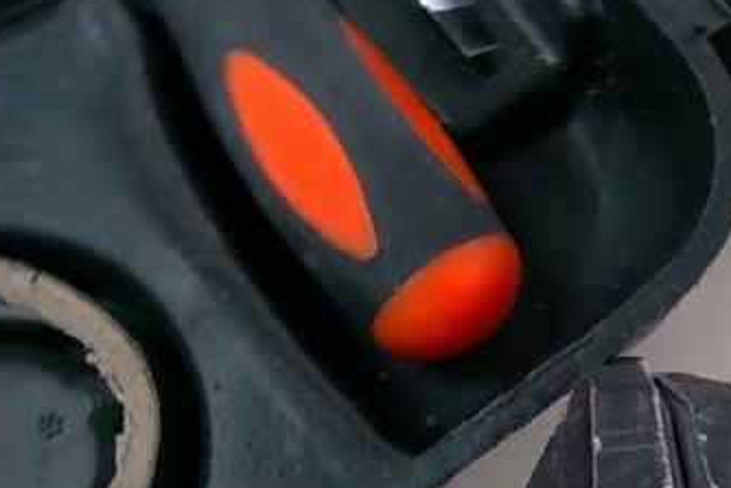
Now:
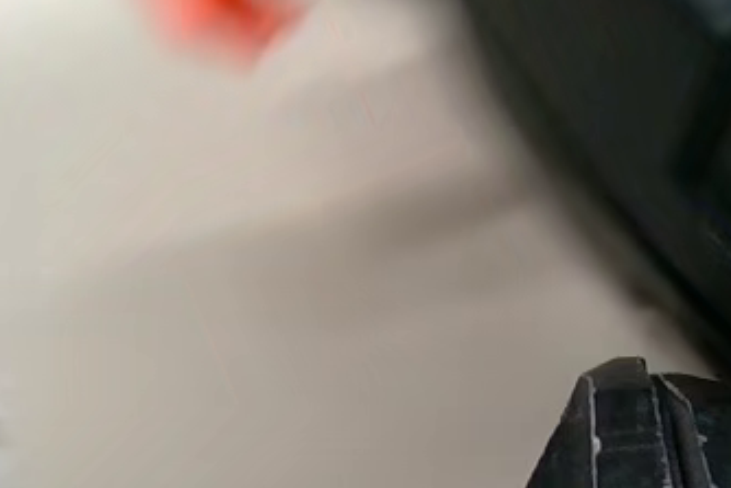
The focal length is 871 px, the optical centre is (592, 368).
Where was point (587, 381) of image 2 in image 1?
on the gripper
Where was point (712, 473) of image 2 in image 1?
on the gripper
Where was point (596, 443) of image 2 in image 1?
on the gripper
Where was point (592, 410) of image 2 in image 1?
on the gripper
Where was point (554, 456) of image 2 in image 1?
on the gripper
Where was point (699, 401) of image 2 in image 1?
on the gripper
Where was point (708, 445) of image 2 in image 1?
on the gripper
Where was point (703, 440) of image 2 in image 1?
on the gripper
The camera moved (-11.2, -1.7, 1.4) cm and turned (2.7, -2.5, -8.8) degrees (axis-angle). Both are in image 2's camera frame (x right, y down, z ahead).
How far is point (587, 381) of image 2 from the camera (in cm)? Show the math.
Match in image 1: it moves with the camera, so can't triangulate
Depth ≈ 7.9 cm
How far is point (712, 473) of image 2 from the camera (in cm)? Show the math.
Match in image 1: it moves with the camera, so can't triangulate
Depth ≈ 6.9 cm
